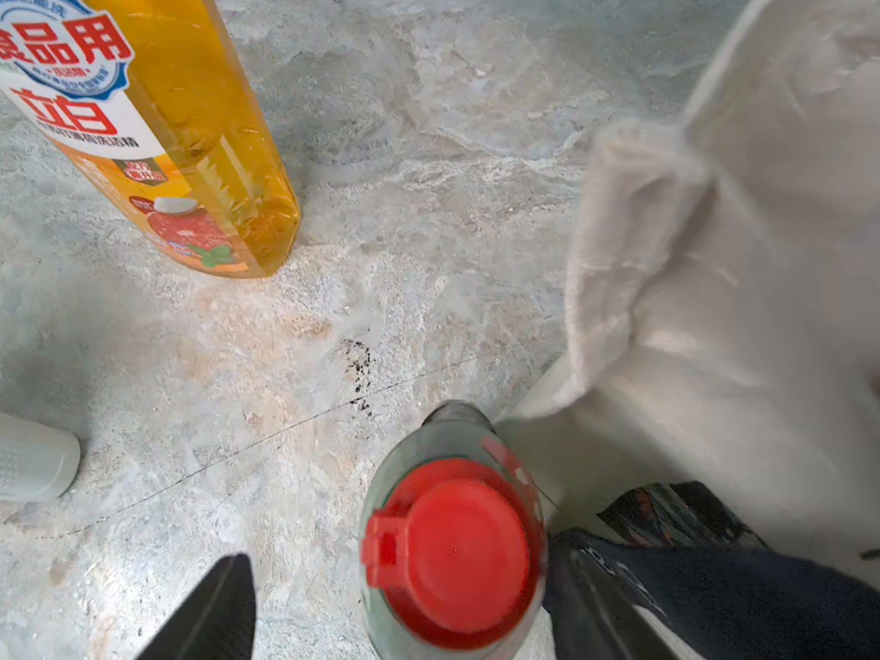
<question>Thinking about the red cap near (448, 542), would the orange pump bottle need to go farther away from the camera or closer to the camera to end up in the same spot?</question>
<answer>closer</answer>
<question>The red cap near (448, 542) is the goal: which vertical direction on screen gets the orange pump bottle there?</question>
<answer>down</answer>
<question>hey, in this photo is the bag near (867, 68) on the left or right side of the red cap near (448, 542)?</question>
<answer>right</answer>
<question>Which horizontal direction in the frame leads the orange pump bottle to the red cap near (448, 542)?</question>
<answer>right</answer>
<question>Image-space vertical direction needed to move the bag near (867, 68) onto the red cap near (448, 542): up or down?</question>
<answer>down</answer>
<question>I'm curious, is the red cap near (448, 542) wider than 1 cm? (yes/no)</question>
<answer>yes</answer>
